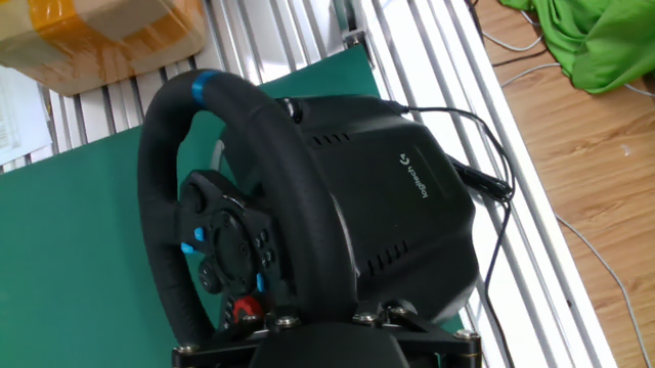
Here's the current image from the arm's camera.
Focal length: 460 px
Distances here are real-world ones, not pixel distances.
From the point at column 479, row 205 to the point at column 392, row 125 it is 13.5 cm.
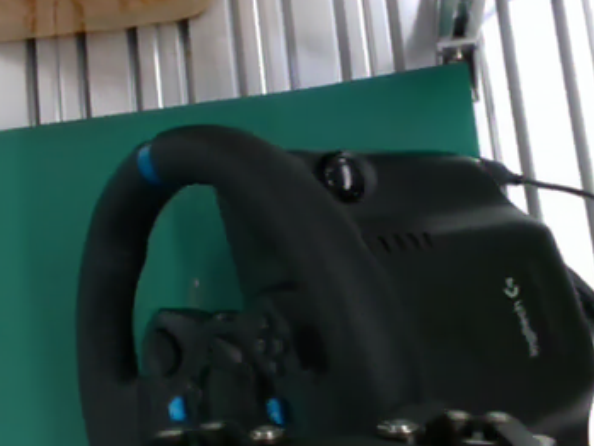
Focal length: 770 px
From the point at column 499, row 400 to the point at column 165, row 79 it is 33.9 cm.
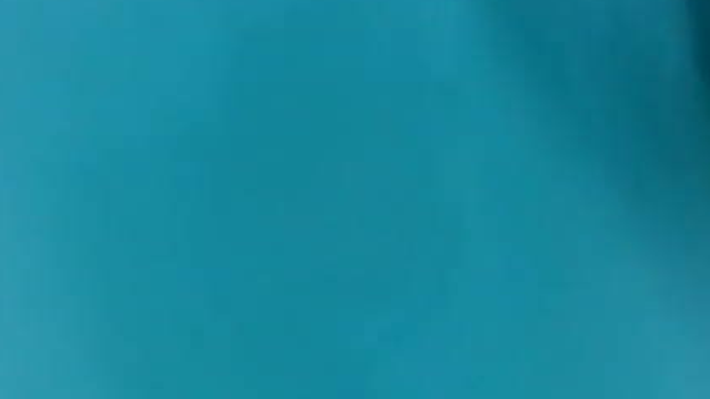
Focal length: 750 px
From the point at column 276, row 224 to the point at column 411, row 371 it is 12.7 cm.
